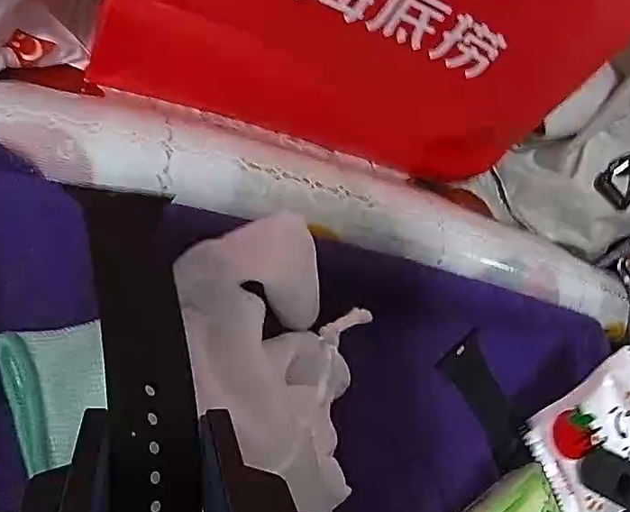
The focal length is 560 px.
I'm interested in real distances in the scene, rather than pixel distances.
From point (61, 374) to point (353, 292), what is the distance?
0.113 m

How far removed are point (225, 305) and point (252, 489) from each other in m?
0.070

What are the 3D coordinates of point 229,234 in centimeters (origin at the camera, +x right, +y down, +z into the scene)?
(-2.6, -0.7, 17.0)

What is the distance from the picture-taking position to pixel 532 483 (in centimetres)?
20.7

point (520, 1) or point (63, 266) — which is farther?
point (520, 1)

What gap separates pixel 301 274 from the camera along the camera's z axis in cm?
17.4

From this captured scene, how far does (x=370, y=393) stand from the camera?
0.737 ft

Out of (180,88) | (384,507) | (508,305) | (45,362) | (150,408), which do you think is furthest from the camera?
(508,305)

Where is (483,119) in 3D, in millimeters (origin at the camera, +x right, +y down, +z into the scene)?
(89, -68, 269)

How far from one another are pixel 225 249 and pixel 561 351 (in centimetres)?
21.1

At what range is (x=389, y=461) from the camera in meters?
0.216

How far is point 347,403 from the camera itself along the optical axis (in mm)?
216

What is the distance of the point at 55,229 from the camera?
0.153m

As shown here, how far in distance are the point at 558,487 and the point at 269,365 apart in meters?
0.154

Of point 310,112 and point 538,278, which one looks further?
point 538,278

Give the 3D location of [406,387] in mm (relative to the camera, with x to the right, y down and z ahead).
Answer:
(42, 56, 237)

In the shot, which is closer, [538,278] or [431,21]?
[431,21]

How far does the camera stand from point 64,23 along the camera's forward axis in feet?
0.709

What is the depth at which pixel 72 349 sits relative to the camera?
156 millimetres

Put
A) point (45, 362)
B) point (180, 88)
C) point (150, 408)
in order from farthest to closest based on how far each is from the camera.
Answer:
point (180, 88)
point (45, 362)
point (150, 408)

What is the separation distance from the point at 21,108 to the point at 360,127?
0.516 ft

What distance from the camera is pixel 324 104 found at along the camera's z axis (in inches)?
9.76

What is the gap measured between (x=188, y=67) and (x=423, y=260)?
127mm
